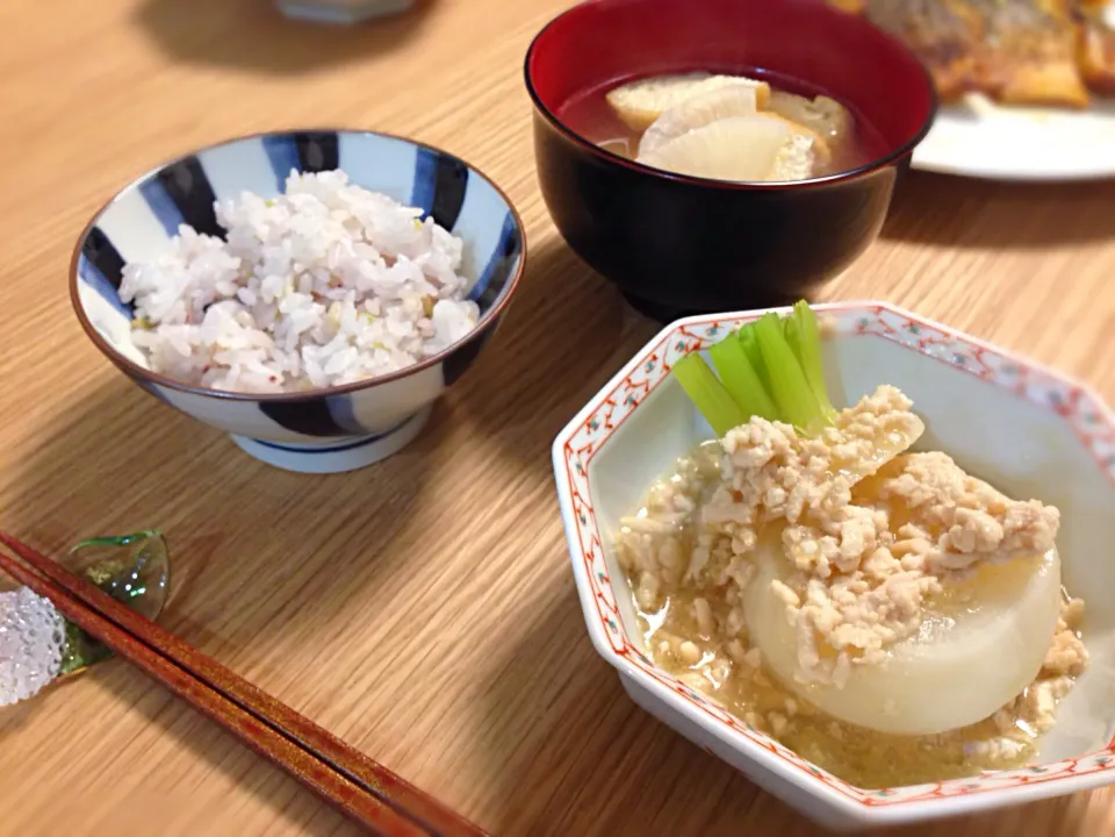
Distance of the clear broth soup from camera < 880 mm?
Yes.
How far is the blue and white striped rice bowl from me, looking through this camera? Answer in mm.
I'd estimate 367 mm.
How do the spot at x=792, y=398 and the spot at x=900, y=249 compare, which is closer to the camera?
I'd say the spot at x=792, y=398.
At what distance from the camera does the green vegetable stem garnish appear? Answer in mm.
298 mm.
